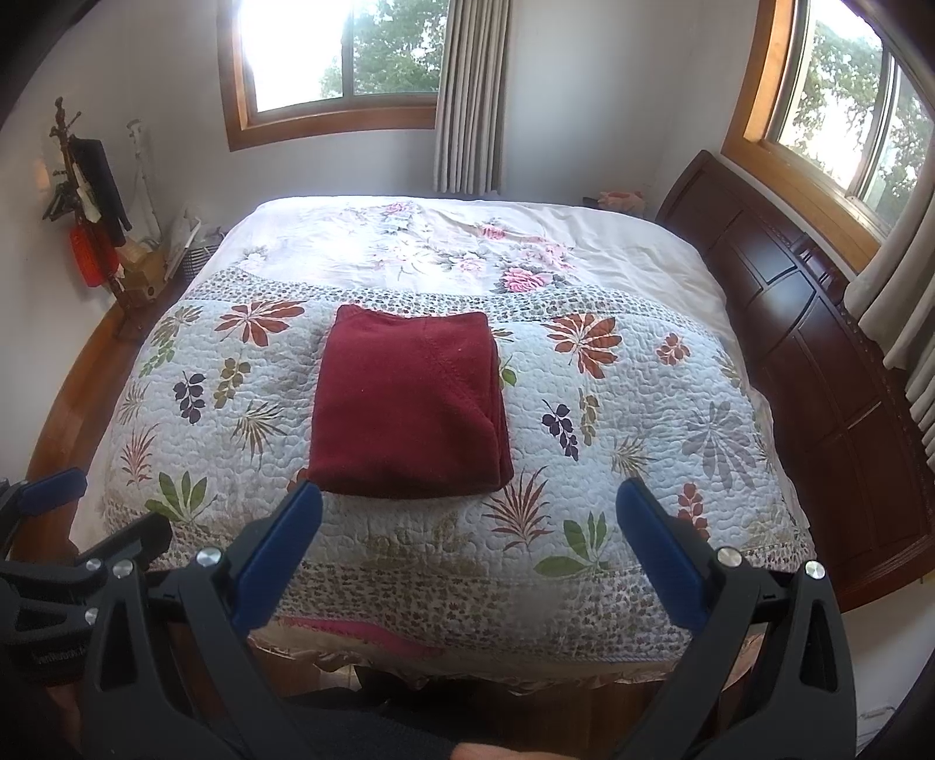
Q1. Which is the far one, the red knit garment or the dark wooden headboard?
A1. dark wooden headboard

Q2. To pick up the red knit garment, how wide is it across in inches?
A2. 9.2

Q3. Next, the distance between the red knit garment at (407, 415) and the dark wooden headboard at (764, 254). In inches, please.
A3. 48.8

